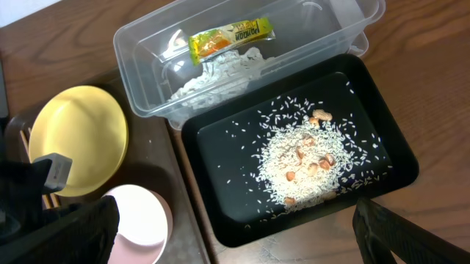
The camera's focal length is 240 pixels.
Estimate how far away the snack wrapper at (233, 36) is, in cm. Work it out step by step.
True size ≈ 13.2 cm
Endpoints: (190, 51), (270, 24)
Apparent size = √((270 - 190)² + (51 - 24)²) = 84 px
Depth = focal length · true size / apparent size = 240 · 13.2 / 84 = 37.7 cm
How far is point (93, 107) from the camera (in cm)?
41.6
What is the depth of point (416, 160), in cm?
28.9
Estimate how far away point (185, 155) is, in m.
0.38
